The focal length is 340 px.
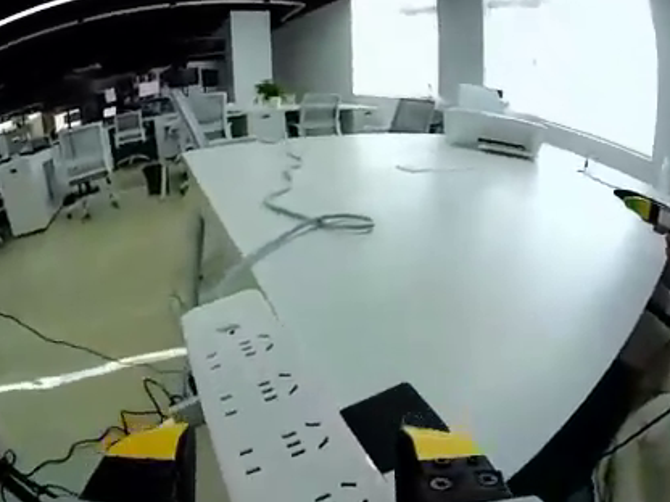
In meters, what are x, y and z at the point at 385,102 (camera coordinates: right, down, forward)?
(0.686, -1.887, 3.999)

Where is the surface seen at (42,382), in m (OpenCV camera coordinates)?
(-1.170, 0.523, 0.911)

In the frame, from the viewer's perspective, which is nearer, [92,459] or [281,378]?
[281,378]

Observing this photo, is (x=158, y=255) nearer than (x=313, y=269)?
No

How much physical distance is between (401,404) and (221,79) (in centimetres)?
625.6

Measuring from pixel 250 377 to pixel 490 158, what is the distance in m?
1.117

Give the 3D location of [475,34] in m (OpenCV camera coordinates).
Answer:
(1.435, -2.093, 2.592)

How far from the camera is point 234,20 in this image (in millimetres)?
4426

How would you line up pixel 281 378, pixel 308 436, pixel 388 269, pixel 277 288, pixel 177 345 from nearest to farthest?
pixel 308 436 < pixel 281 378 < pixel 277 288 < pixel 388 269 < pixel 177 345

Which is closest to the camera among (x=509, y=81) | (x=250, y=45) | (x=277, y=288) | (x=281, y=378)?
(x=281, y=378)

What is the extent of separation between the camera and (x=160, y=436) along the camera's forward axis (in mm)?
84

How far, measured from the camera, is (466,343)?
24.9cm

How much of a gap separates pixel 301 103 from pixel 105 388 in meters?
2.976

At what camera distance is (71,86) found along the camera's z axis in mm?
2598

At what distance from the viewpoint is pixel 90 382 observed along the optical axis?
973 mm

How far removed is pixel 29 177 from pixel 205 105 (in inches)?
70.42

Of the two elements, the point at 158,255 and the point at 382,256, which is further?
the point at 158,255

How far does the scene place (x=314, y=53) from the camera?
5043 millimetres

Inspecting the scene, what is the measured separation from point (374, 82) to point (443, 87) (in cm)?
123.8

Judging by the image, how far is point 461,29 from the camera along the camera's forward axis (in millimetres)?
2705

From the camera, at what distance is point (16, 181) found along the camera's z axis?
198.2cm

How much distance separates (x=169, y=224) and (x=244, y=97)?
3.539 metres

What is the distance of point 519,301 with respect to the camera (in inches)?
11.89
